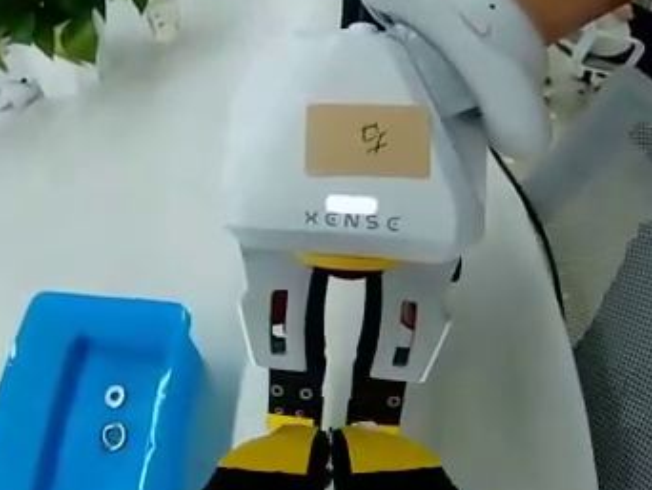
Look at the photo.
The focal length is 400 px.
(1) If you measured the tan sticker with a tape, what would you get along its longest side, in mm?
Solution: 26
(2) Tell me how far into the scene the tan sticker sits, measured from the camera. Measure in mm.
Solution: 82
